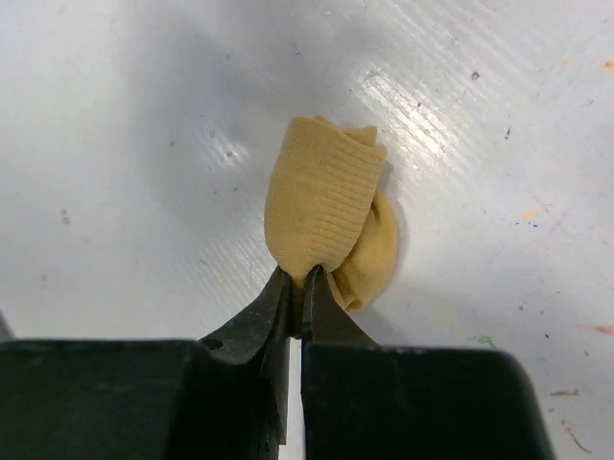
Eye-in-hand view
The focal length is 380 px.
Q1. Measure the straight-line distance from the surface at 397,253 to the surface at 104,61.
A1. Around 18.6 cm

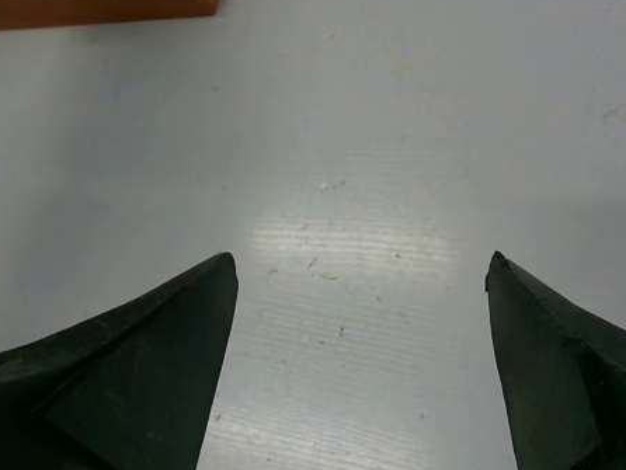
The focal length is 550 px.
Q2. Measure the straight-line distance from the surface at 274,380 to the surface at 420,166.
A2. Around 17.7 cm

